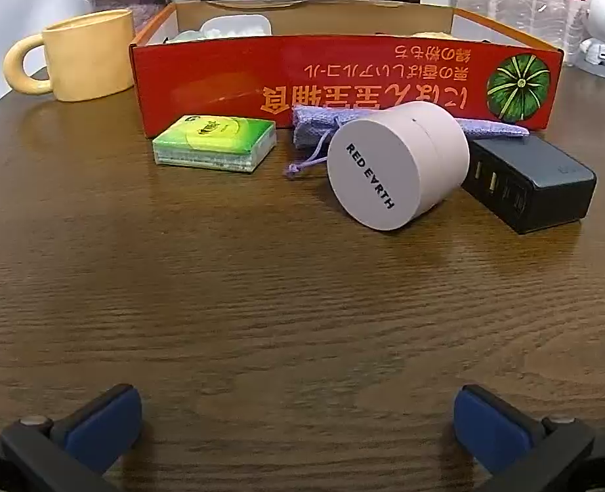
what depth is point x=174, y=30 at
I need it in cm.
Approximately 47 centimeters.
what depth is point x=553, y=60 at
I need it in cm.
Approximately 33 centimeters.
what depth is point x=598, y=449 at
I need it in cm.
Approximately 8 centimeters.
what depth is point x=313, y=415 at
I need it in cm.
Approximately 15 centimeters.
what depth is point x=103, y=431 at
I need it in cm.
Approximately 11 centimeters.
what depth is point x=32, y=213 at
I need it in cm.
Approximately 25 centimeters.
